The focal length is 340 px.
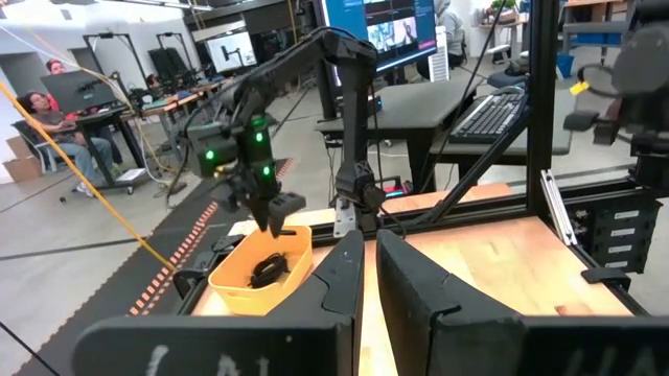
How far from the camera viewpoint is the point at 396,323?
8.1cm

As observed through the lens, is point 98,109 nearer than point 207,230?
No

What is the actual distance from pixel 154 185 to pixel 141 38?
242.2 cm

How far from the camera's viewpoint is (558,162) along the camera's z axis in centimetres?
262.2

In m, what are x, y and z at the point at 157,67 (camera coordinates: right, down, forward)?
(-2.583, -1.778, 4.824)

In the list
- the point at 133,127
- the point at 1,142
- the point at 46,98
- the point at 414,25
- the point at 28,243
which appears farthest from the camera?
the point at 1,142

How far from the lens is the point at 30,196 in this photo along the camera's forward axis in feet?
14.95

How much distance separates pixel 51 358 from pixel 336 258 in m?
2.44

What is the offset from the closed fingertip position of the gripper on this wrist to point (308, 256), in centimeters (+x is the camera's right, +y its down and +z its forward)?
(-6.7, 11.3, 57.5)

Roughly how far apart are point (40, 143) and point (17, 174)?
1666 mm

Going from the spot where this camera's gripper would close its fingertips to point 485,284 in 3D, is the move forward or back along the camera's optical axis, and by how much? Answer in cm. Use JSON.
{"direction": "forward", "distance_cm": 45.7}

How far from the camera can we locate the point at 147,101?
4.58 metres

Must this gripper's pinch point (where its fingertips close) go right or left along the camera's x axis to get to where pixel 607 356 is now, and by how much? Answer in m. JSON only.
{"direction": "right", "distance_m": 0.018}

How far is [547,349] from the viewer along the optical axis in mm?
35

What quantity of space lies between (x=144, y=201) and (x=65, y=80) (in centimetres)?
147.5

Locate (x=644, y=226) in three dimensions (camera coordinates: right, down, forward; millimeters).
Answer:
(635, 73, 692)

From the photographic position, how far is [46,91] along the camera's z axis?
135.83 inches

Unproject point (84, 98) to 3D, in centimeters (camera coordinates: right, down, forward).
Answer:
(-273.7, -100.0, 362.2)

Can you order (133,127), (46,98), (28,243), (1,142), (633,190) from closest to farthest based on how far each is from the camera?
(633,190) < (28,243) < (46,98) < (133,127) < (1,142)

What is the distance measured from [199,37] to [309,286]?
6.02 metres

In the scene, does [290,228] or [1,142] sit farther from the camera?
[1,142]

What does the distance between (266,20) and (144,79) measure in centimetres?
204.3

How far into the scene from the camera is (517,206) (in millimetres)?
731

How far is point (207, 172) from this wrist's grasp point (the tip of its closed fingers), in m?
0.46

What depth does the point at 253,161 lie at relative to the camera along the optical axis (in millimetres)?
550

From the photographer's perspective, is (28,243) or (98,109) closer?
(28,243)

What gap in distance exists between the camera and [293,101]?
646.3 cm
